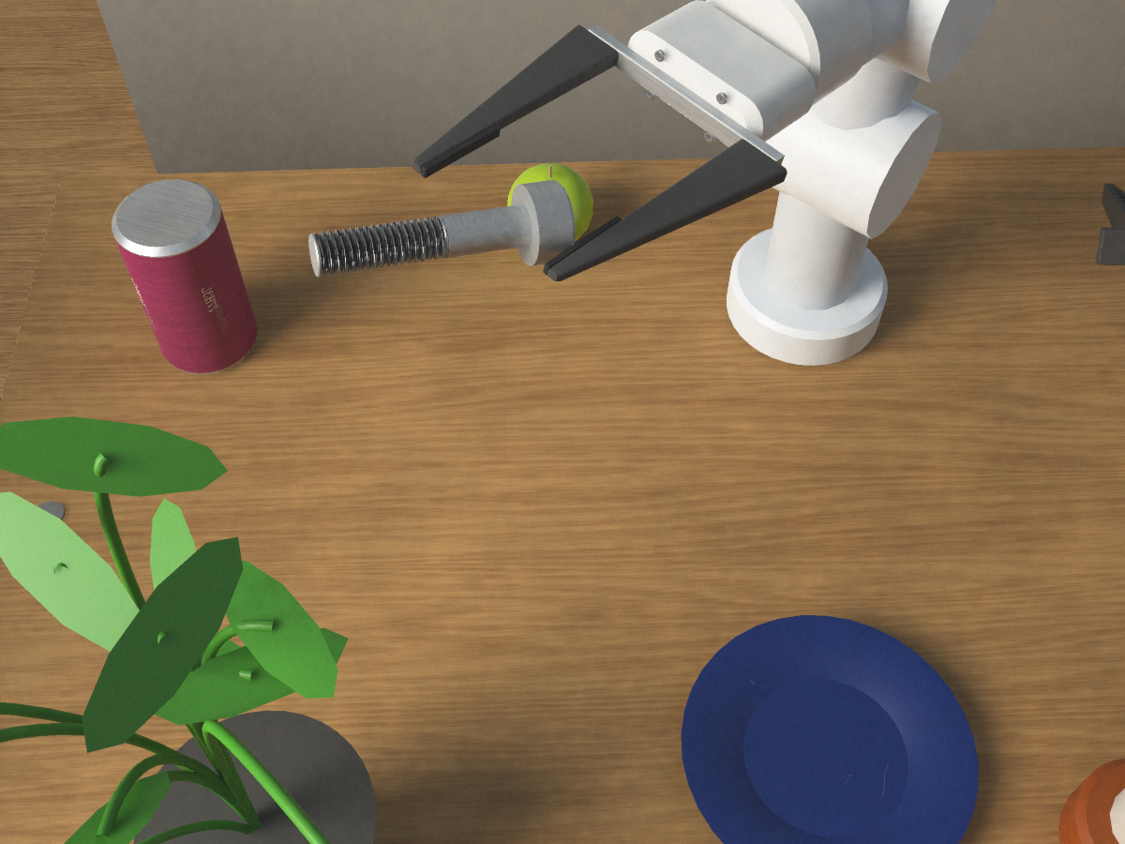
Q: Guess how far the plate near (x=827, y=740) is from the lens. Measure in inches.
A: about 27.1 inches
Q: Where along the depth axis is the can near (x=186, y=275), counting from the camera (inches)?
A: about 30.1 inches
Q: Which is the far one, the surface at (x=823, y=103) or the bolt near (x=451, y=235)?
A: the surface at (x=823, y=103)
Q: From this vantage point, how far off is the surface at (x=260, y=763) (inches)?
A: about 13.4 inches
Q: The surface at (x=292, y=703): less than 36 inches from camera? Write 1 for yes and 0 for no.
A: 1
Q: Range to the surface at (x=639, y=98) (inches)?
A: about 47.0 inches
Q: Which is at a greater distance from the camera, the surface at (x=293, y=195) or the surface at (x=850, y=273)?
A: the surface at (x=293, y=195)
